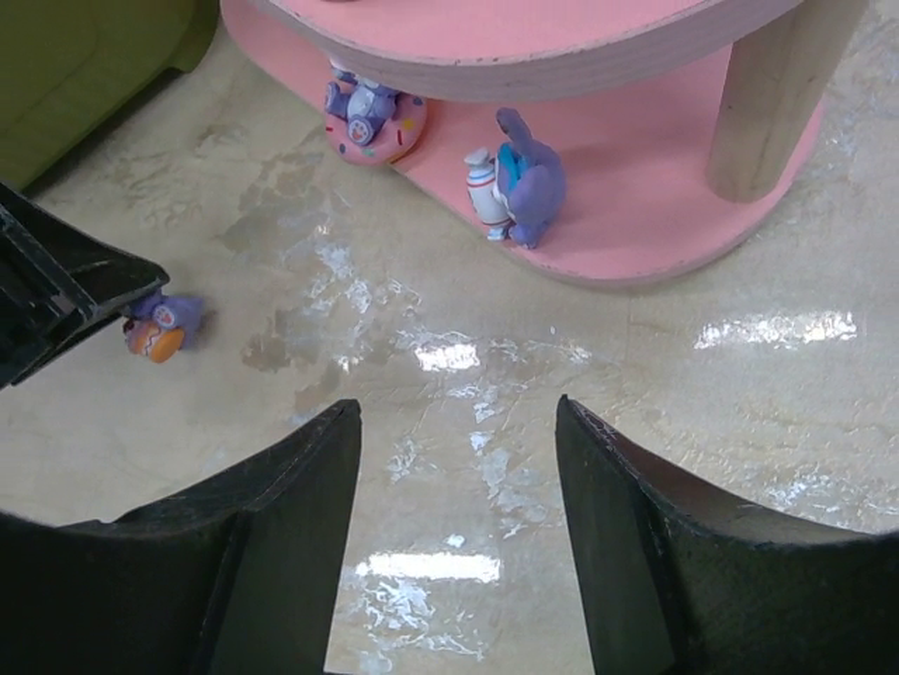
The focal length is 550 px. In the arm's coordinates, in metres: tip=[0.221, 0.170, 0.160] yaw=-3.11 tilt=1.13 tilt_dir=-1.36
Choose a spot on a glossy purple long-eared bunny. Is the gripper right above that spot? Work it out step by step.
Glossy purple long-eared bunny: at (535, 200)
Going straight down, the gripper lands at: (559, 439)
Error right in the image: about 0.015 m (measured in the arm's xy plane; from this camera angle, the point appears left of the landing spot)
Error up in the image: about 0.081 m
Image right, in the arm's axes = (cos(yaw), sin(yaw)) = (cos(-3.11), sin(-3.11)) = (-1.000, -0.032)
Image up, in the arm's axes = (-sin(yaw), cos(yaw)) = (0.032, -1.000)
Move = error right * image right + error up * image up = 0.015 * (-1.000, -0.032) + 0.081 * (0.032, -1.000) = (-0.012, -0.081) m
New position = tip + move = (0.221, 0.170) + (-0.012, -0.081) = (0.209, 0.089) m
Length of the move = sqrt((-0.012)^2 + (-0.081)^2) = 0.082 m
Lined up (within 0.02 m)? 0.082 >= 0.02, so no
